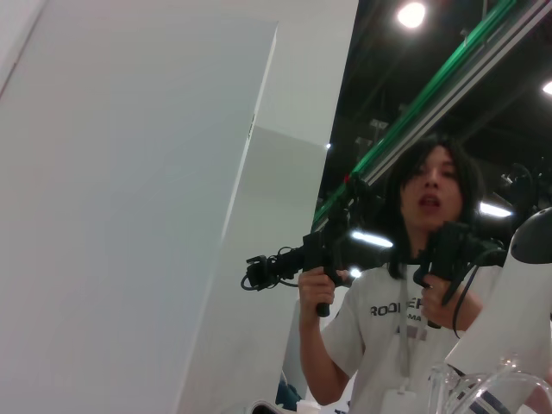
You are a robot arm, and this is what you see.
Could you estimate how far the spot at (74, 22) is from the camera? Roughly is fine. Write numbers in words.
Answer:
Eighty-two centimetres.
camera to the spot at (172, 297) distance pls
Roughly is fine. Write numbers in words.
Answer:
Seventy-five centimetres.
how far the spot at (298, 136) from the spot at (172, 297)
Roughly is fine. Write numbers in words.
Answer:
One hundred twenty-nine centimetres.
Which of these two is further from the camera: the spot at (298, 136), the spot at (348, 130)?
Answer:
The spot at (348, 130).
The spot at (219, 135) — depth? Roughly is fine. Write numbers in words.
Answer:
Eighty-three centimetres.
Is the spot at (388, 297) more remote from the camera than the spot at (285, 219)? Write 1 for yes and 0 for no.
Answer:
0
